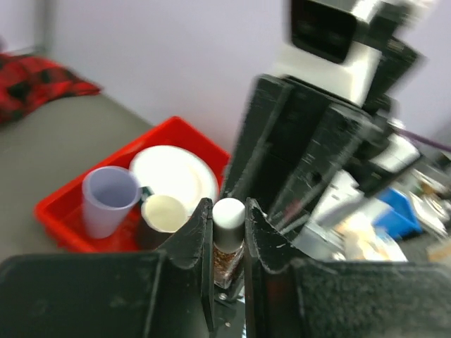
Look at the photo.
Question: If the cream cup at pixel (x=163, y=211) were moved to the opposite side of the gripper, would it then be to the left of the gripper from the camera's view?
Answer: no

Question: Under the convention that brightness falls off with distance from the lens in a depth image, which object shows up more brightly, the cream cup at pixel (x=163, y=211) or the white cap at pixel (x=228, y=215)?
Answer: the white cap

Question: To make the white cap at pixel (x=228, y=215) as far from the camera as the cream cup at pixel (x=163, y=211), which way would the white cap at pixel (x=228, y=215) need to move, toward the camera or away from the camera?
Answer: away from the camera

